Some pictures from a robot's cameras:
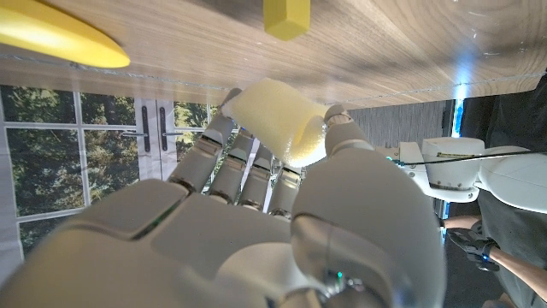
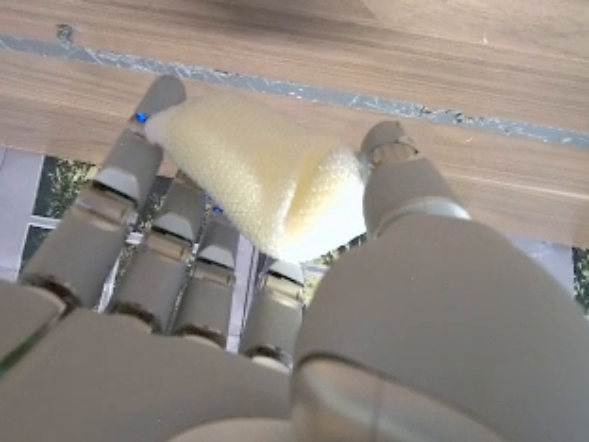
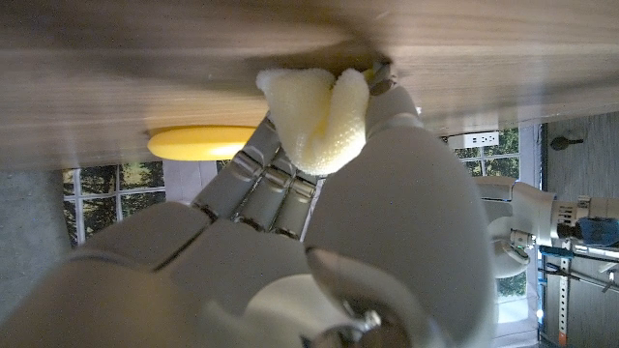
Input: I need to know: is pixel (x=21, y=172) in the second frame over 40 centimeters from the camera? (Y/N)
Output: Y
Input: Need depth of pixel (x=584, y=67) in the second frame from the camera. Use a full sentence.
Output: Seen from the camera, pixel (x=584, y=67) in the second frame lies at a depth of 24.1 centimeters.
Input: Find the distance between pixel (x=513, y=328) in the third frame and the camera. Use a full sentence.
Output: In camera coordinates, pixel (x=513, y=328) in the third frame has a depth of 149.5 centimeters.
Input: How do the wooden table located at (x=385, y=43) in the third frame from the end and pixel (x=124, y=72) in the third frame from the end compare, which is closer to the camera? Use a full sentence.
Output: Of the wooden table located at (x=385, y=43) in the third frame from the end and pixel (x=124, y=72) in the third frame from the end, nearest the camera position is the wooden table located at (x=385, y=43) in the third frame from the end.
